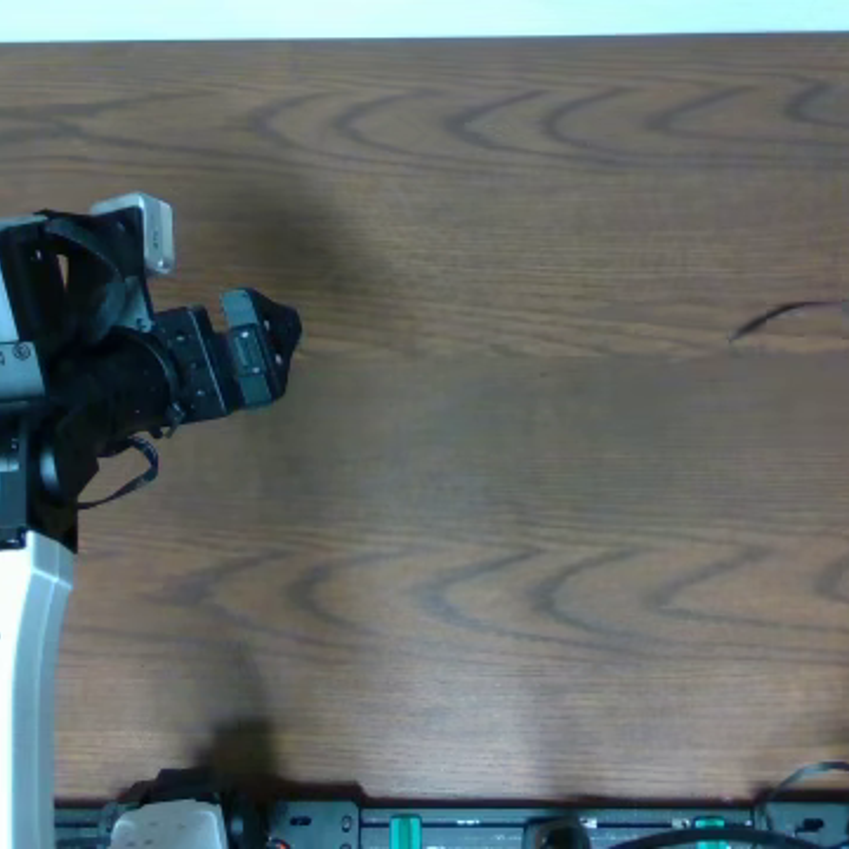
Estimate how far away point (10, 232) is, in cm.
49.4
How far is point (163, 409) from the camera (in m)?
0.60
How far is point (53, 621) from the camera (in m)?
0.46
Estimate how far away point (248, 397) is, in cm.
61.4
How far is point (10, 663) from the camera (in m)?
0.43
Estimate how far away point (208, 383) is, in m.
0.60
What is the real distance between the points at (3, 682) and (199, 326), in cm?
22.9
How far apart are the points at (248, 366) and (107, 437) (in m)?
0.09
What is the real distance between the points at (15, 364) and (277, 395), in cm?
15.7
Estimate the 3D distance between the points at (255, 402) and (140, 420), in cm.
6.6
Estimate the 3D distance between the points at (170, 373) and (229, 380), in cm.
3.3
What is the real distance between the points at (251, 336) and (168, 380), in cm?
5.1
